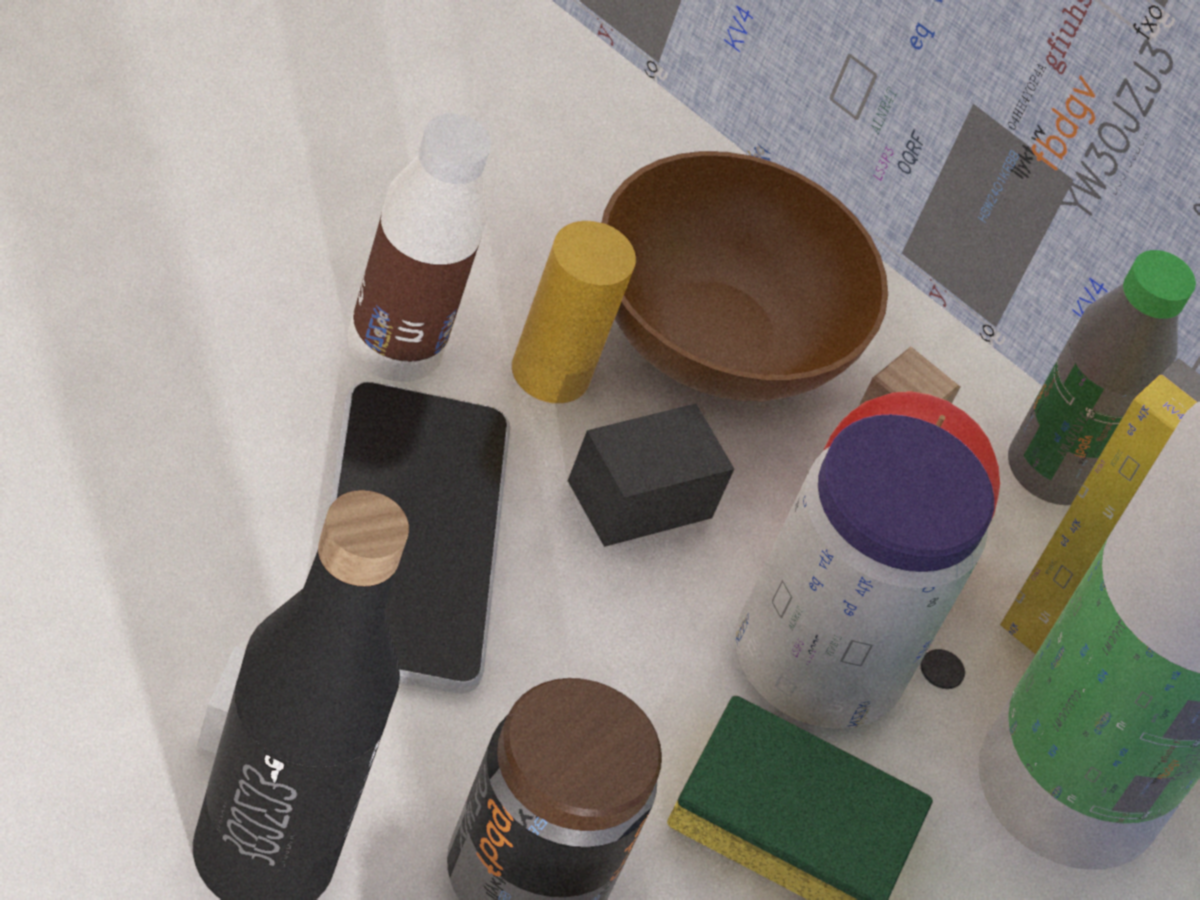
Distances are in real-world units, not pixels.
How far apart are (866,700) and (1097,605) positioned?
13.3cm

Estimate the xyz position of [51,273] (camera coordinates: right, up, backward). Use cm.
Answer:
(-25.4, 8.2, -148.0)

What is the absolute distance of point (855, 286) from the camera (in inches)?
61.21

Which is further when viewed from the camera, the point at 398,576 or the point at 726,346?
the point at 726,346

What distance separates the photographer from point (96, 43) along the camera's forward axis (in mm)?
1576

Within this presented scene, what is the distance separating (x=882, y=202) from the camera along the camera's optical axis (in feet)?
6.496

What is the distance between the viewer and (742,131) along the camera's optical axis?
2.028m

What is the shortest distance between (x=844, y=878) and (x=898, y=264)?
28.26 inches

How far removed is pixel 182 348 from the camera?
147.1 centimetres

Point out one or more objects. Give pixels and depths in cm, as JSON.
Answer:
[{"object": "block", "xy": [650, 474], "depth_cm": 144.2}, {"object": "sponge", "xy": [799, 808], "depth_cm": 136.8}]

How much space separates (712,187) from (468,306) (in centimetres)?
13.9

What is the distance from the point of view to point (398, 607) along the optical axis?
1.401 meters

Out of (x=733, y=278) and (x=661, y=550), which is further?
(x=733, y=278)

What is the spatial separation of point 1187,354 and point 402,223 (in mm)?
640

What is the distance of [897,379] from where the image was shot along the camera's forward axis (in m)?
1.524

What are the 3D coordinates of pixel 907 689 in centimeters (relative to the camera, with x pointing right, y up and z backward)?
(14.0, -10.9, -145.2)

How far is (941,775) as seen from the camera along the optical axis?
4.682 ft
